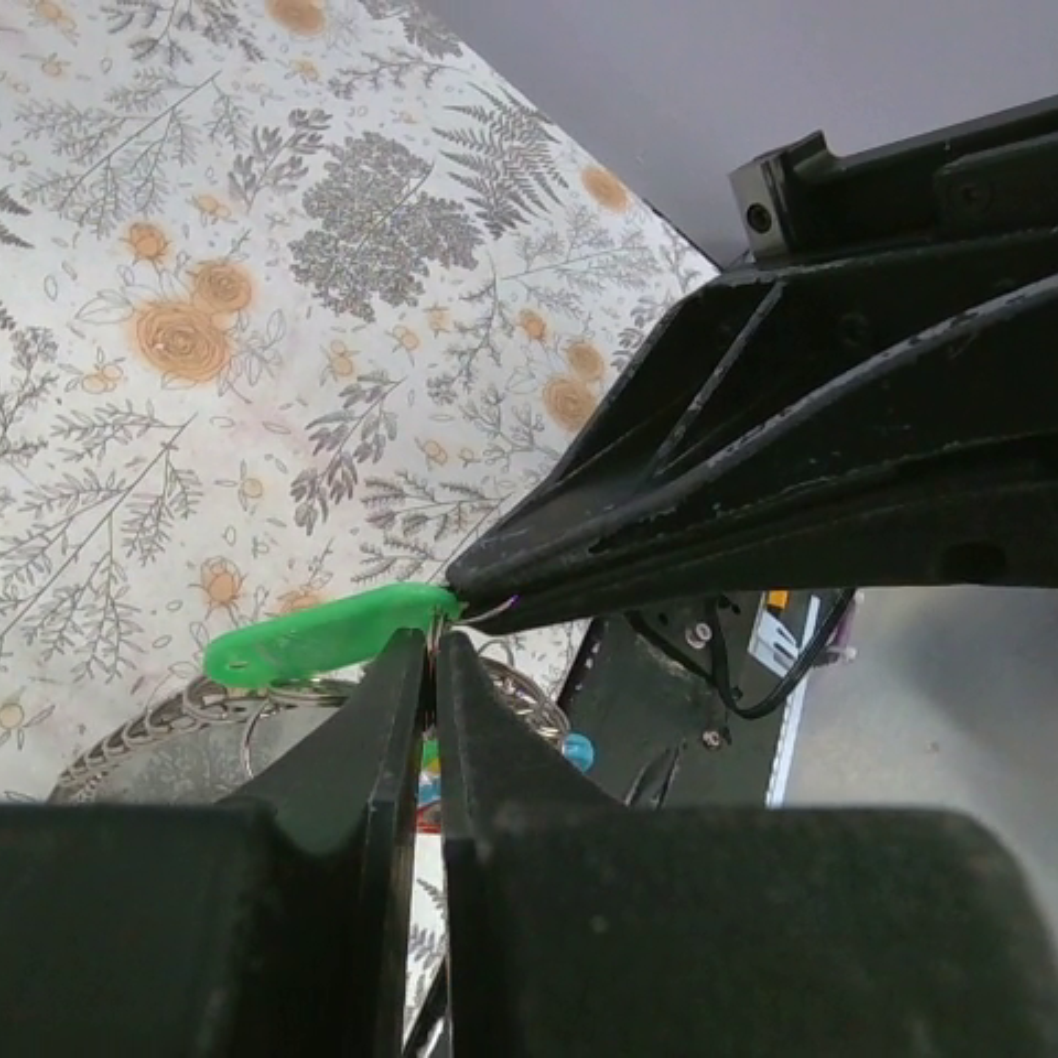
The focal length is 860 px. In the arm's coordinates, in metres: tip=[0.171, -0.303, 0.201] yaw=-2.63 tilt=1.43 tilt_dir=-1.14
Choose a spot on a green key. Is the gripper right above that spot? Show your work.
Green key: pixel (340, 633)
Spot straight below the gripper: (174, 841)
Offset right in the image ≈ -0.010 m, after correcting for the viewing angle (in raw pixels, the point is right of the landing spot)
Offset up in the image ≈ 0.007 m
Image right, in the arm's axes = (cos(yaw), sin(yaw)) = (cos(-2.63), sin(-2.63)) = (-0.872, -0.490)
Image up, in the arm's axes = (-sin(yaw), cos(yaw)) = (0.490, -0.872)
Move = offset right × image right + offset up × image up = -0.010 × (-0.872, -0.490) + 0.007 × (0.490, -0.872) = (0.012, -0.001) m
New position = tip + move = (0.171, -0.303) + (0.012, -0.001) = (0.183, -0.304) m
Distance to move = √(0.012² + (-0.001)²) = 0.012 m
Lined up (within 0.02 m)? 0.012 < 0.02, so yes
